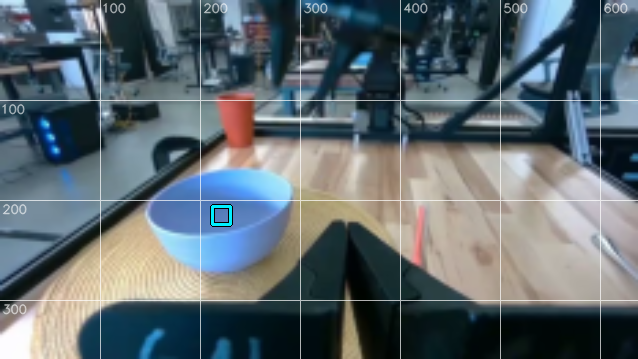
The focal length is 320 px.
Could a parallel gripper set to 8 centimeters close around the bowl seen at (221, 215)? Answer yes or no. No
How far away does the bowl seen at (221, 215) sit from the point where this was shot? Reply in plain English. As far as I can tell, the bowl seen at (221, 215) is 39.8 centimeters from the camera.
